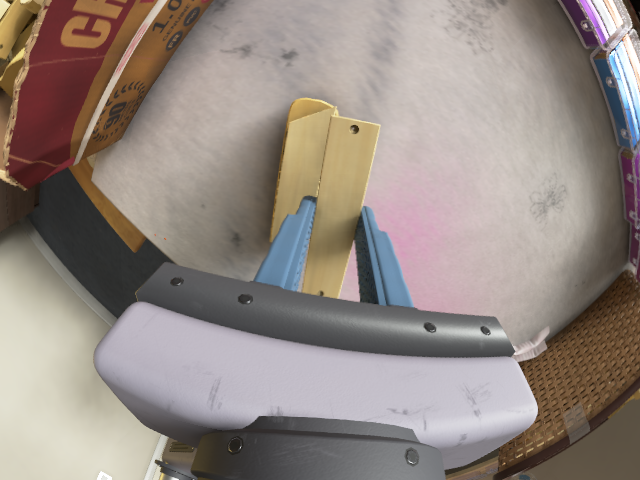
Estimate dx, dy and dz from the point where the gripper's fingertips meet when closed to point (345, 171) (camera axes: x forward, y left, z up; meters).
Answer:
(-0.034, -0.005, 0.027)

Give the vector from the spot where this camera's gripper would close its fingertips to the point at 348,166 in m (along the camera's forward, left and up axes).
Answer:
(-0.036, -0.007, 0.030)

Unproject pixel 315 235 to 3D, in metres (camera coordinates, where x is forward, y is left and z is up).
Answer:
(0.198, 0.004, 0.004)

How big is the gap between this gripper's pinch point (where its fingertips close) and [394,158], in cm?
10.7

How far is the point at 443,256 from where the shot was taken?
0.309 meters

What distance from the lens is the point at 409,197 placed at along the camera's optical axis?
276 millimetres

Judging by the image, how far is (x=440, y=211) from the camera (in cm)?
28.1

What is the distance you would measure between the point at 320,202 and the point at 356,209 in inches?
1.07

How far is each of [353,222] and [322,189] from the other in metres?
0.035

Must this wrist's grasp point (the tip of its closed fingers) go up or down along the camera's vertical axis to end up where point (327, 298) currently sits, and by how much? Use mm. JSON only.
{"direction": "down", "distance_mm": 40}

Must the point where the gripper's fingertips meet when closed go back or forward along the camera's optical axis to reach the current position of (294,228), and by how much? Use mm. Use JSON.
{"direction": "back", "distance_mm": 64}

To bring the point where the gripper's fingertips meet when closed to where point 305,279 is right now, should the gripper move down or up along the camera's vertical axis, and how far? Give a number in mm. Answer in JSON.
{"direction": "down", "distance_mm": 55}

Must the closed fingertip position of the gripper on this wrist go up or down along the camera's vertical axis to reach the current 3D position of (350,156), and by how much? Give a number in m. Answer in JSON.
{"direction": "up", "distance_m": 0.036}

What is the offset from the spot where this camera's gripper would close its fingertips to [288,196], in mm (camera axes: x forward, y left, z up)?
(26, 42, 19)

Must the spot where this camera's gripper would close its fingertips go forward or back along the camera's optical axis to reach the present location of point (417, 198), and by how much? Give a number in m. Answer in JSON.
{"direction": "forward", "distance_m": 0.069}

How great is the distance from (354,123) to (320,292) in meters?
0.147

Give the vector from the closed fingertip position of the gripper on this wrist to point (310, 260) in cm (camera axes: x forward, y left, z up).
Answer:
(0.2, 2.1, -3.8)

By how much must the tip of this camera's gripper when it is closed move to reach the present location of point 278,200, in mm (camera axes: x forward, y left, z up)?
(28, 52, 16)

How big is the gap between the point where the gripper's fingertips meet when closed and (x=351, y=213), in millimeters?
22

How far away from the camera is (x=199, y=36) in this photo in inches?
7.74
